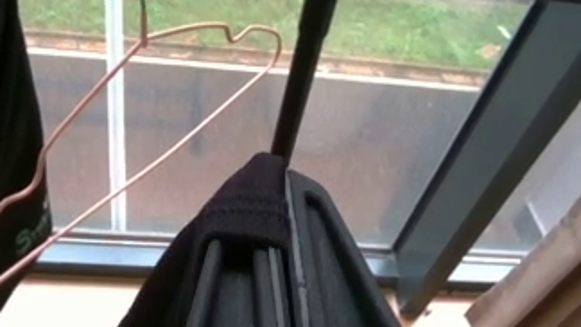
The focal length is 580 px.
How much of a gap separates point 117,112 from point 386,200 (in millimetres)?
687

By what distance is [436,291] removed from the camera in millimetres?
1413

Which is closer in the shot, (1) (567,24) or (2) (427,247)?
(1) (567,24)

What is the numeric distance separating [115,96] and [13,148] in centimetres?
57.2

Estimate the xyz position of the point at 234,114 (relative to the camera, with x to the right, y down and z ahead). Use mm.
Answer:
(-119, -103, 1234)

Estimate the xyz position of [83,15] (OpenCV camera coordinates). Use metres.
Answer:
(-0.363, -0.260, 1.017)

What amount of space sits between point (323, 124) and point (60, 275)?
2.337 ft

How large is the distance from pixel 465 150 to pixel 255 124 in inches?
16.95

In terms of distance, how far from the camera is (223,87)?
3.942ft

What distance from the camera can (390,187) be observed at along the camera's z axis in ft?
4.73

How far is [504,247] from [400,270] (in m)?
0.26

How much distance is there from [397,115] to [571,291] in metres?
0.49

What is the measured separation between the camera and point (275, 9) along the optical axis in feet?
3.56

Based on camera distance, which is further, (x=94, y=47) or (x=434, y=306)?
(x=434, y=306)

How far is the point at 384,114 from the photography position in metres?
1.27

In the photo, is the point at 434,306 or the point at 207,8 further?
the point at 434,306

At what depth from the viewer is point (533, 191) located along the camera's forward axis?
4.331ft

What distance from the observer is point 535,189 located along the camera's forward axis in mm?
1321

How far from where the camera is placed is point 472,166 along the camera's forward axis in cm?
118.7

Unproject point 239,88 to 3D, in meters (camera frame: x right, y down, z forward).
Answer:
(-0.105, -0.151, 1.199)

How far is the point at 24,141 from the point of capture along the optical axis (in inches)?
24.23
